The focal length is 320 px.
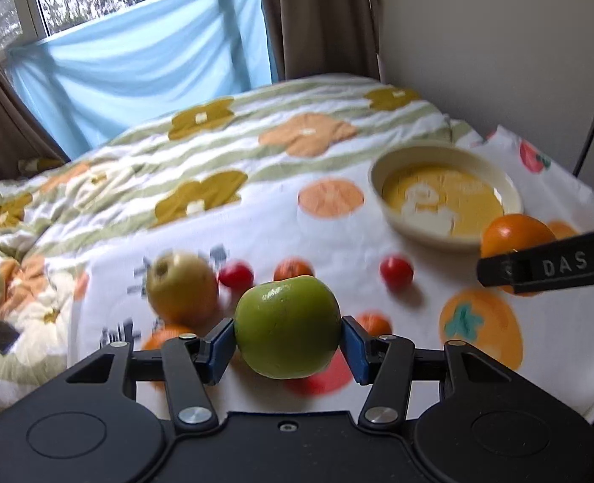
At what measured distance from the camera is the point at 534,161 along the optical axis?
1.272 feet

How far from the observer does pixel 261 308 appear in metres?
0.128

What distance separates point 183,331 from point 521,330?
12.27 inches

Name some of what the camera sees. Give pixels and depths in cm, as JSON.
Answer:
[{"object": "flowered quilt", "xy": [208, 137], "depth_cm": 100.4}, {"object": "bowl", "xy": [378, 170], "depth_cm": 39.2}, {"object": "green apple", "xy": [288, 326], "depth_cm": 12.4}]

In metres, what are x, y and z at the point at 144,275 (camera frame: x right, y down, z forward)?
(-0.184, 0.040, 0.348)

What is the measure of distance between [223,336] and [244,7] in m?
1.653

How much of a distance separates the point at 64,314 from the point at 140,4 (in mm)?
1388

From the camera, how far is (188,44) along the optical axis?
126.7 cm

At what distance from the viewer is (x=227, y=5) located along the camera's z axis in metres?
1.201

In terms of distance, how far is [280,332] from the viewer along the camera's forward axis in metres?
0.124

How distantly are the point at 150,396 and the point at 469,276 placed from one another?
33.1 cm

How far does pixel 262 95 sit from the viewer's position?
3.815 feet

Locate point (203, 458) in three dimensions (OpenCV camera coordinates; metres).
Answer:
(-0.017, 0.041, 0.047)

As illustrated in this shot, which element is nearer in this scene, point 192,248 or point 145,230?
point 192,248

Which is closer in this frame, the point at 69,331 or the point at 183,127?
the point at 69,331

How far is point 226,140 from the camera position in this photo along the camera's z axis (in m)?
0.958

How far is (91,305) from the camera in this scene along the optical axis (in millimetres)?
322

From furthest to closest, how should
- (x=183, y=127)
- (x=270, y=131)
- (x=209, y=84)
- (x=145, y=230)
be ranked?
(x=209, y=84), (x=183, y=127), (x=270, y=131), (x=145, y=230)
